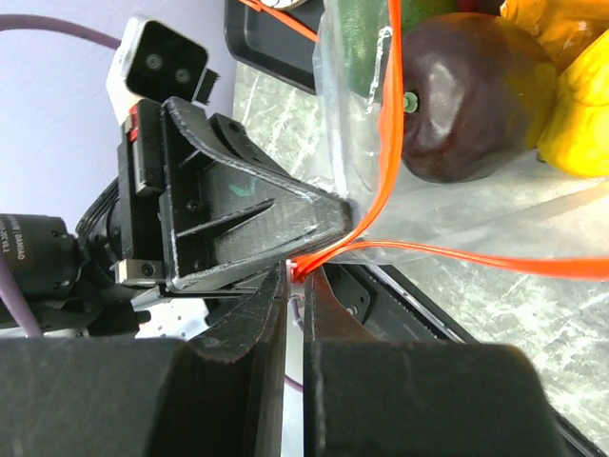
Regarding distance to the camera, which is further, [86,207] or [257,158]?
[86,207]

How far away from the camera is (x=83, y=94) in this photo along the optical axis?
1.579ft

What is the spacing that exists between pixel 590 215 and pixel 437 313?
0.156 meters

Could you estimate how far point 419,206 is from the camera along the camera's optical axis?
33.3cm

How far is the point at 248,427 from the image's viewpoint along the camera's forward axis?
6.1 cm

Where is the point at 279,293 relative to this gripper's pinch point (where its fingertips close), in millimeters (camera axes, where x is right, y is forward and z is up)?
(-4, -40, -1)

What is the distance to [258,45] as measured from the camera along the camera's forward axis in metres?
0.486

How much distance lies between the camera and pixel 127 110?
0.205m

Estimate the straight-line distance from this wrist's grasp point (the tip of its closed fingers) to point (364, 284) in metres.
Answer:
0.272

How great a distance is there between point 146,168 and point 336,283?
0.304 metres

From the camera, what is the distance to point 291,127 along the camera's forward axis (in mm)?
470

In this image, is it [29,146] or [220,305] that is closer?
[220,305]

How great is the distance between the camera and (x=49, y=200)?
1.768 feet

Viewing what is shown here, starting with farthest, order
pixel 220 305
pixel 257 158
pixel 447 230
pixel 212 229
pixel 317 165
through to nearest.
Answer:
pixel 317 165 → pixel 220 305 → pixel 447 230 → pixel 257 158 → pixel 212 229

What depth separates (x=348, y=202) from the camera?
0.141m

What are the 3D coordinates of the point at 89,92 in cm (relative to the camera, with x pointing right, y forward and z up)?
(-29.0, 48.4, 17.5)

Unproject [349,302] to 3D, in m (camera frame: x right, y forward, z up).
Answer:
(0.043, 0.430, -0.087)

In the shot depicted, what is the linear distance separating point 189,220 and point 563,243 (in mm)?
240

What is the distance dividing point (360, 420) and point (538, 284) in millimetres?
289

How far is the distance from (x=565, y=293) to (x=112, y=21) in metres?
0.552

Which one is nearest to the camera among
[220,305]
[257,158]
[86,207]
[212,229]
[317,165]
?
[212,229]

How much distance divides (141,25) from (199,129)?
74 millimetres

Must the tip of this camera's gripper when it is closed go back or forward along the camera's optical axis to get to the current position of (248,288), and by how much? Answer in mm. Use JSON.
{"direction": "forward", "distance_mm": 34}

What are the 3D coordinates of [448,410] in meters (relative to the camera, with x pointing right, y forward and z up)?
(0.011, 0.030, -0.015)

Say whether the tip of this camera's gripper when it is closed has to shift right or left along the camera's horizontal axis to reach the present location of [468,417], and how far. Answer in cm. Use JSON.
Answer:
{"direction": "right", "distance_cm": 1.8}

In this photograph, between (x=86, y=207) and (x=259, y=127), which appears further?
(x=86, y=207)

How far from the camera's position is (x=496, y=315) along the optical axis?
301 mm
